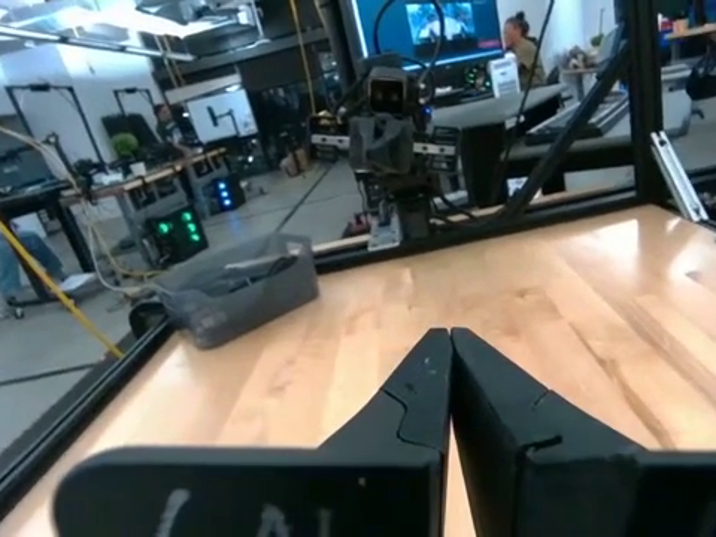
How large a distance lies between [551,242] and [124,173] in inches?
195.12

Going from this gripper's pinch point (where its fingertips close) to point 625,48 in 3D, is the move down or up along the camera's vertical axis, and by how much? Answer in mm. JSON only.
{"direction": "up", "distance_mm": 327}

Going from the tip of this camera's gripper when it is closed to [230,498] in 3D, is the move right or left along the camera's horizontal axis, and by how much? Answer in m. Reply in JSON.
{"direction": "left", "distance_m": 0.029}

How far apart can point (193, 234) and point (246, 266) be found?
4465 mm

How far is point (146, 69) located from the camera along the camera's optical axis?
5377 mm

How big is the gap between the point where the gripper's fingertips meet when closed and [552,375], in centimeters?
31.7

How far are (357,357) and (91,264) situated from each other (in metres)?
4.682

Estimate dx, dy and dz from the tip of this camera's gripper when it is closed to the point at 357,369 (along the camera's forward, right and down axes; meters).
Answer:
(0.368, -0.020, 0.079)

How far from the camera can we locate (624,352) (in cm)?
38.5

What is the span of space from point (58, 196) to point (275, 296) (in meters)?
4.306

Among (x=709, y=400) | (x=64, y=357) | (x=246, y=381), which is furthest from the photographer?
(x=64, y=357)

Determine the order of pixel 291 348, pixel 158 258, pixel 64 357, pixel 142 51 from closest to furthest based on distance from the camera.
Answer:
pixel 291 348
pixel 64 357
pixel 158 258
pixel 142 51

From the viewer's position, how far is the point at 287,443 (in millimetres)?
397

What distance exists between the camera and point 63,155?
4.312m

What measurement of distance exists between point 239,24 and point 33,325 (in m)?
3.572

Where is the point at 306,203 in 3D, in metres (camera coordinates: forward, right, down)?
(5.332, -0.546, -0.703)

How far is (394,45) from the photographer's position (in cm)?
122.4

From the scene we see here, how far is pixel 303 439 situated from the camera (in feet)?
1.302

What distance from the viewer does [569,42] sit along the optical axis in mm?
3850

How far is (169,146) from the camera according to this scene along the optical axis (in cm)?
529.5

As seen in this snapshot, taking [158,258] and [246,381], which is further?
[158,258]

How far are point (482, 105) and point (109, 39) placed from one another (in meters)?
5.066

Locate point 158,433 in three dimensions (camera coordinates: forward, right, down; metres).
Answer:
(0.464, -0.184, 0.154)

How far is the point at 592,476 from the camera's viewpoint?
40 millimetres

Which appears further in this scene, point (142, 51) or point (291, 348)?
point (142, 51)

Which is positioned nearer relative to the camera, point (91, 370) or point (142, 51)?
point (91, 370)

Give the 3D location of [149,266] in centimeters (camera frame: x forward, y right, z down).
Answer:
(467.8, -192.5, -1.9)
